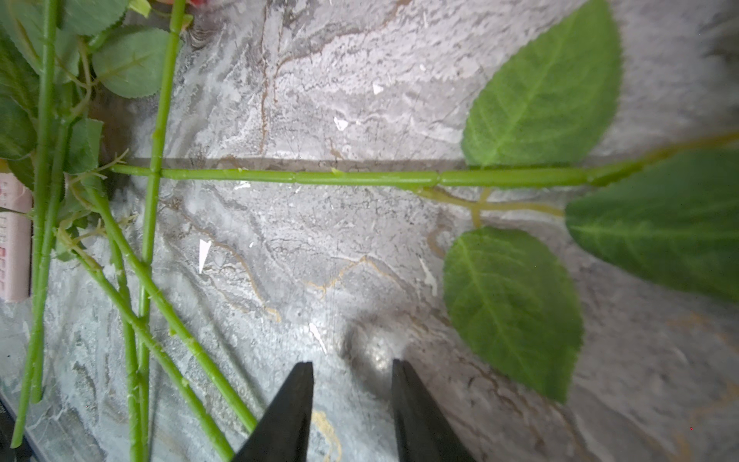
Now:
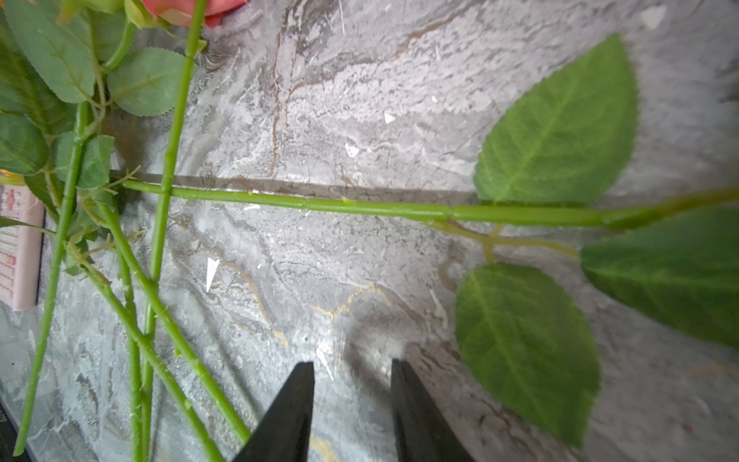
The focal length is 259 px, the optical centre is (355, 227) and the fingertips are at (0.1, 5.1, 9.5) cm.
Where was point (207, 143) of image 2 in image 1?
[195, 123]
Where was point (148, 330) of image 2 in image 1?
[142, 312]
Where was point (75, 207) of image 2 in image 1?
[63, 193]
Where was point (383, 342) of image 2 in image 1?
[375, 313]
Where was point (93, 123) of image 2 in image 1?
[79, 105]
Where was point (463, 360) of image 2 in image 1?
[452, 324]
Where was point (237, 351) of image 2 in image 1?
[231, 330]
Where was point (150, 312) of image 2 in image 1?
[144, 294]
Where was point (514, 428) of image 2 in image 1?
[502, 388]
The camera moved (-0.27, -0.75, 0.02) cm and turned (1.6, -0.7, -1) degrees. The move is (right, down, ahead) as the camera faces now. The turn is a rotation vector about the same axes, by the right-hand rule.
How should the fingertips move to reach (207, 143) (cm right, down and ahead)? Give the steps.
Match in image 1: (195, 123)
Lens distortion: small, but non-square pixels can throw off triangulation
Depth by eye ~ 15.9 cm
Right of the camera ~ -9.1 cm
Down from the camera ~ -4.8 cm
From the fingertips = (right, down, depth) - fingertips = (-9.1, -4.8, 15.9) - (0.1, 5.1, 9.5) = (-9.2, -9.9, 6.4) cm
Between the fingers? no
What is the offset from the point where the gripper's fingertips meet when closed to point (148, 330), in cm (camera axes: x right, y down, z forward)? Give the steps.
Match in image 1: (142, 312)
Lens distortion: small, but non-square pixels can throw off triangulation
Depth by eye ~ 15.5 cm
Right of the camera ~ -12.4 cm
Down from the camera ~ 5.7 cm
From the fingertips = (right, down, depth) - fingertips = (-12.4, 5.7, 15.5) - (0.1, 5.1, 9.5) = (-12.5, 0.6, 6.0) cm
Between the fingers? no
